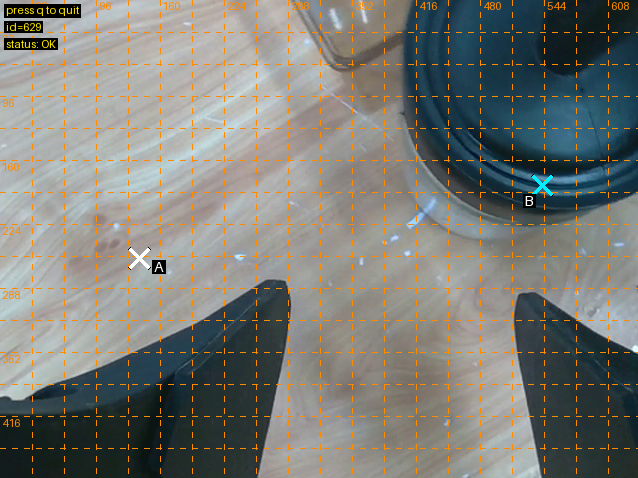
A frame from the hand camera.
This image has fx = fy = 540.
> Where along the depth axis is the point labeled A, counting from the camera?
22.5 centimeters
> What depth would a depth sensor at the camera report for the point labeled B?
9.7 centimeters
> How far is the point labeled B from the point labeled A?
17.1 centimeters
